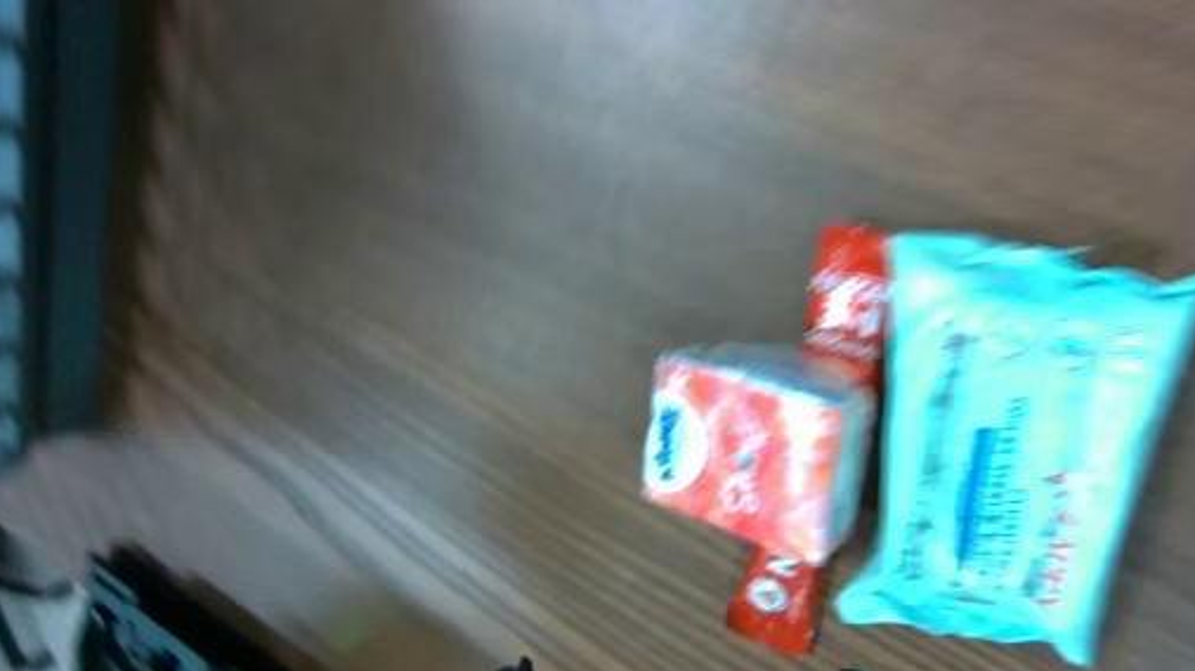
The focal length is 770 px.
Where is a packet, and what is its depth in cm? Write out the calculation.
Pixel: (1037, 343)
Endpoints: (1000, 640), (1062, 250)
Size in pixels = √((1062 − 1000)² + (640 − 250)²) = 395 px
Physical size ≈ 11.9 cm
Depth = focal length × physical size ÷ size in pixels = 770 × 11.9 ÷ 395 = 23.2 cm
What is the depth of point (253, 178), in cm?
34.9
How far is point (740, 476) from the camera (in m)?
0.250
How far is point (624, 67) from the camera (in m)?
0.267
